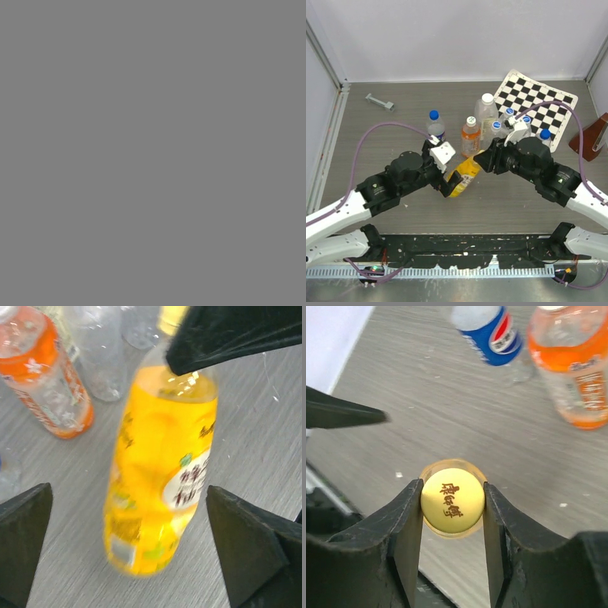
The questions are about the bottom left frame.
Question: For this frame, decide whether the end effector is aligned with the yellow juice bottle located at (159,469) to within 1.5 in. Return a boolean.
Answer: true

